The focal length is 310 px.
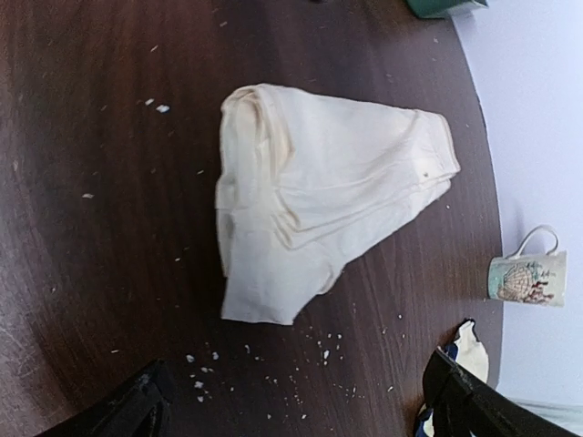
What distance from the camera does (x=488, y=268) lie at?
0.45m

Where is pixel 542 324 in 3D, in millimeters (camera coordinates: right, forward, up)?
(522, 482, -230)

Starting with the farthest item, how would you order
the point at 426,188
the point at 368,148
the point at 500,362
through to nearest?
the point at 500,362 → the point at 426,188 → the point at 368,148

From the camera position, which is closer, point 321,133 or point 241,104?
point 241,104

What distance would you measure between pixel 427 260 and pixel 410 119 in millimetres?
136

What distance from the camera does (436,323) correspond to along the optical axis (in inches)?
11.64

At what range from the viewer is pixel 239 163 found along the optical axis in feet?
0.47

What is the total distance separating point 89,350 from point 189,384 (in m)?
0.05

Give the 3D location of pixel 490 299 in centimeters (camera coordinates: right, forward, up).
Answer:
(34.4, 45.9, -14.8)

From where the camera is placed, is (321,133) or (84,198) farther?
(321,133)

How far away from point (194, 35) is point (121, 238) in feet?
0.35

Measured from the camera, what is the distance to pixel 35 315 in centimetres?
8.5

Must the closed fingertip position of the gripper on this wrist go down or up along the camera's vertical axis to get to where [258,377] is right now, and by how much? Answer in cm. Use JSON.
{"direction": "down", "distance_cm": 3.2}

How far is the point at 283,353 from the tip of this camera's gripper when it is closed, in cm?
7.4

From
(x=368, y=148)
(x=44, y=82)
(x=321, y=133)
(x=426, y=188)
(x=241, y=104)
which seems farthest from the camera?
(x=426, y=188)

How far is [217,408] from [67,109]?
0.15 metres

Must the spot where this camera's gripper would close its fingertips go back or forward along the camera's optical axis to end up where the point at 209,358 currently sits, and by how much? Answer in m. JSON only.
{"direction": "forward", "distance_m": 0.041}

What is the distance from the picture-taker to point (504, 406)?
0.06 metres

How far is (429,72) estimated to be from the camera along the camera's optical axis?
1.080ft

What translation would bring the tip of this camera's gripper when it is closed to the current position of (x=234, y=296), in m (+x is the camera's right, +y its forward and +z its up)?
(-0.028, 0.037, 0.020)

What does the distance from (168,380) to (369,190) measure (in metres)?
0.15

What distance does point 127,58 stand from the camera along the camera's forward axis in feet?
0.37

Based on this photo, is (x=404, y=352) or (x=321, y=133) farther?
(x=404, y=352)

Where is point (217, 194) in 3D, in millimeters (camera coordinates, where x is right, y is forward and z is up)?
(-37, 143, 10)

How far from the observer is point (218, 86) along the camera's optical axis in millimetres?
145

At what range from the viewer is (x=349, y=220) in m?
0.17

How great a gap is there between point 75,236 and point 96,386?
6.3 cm
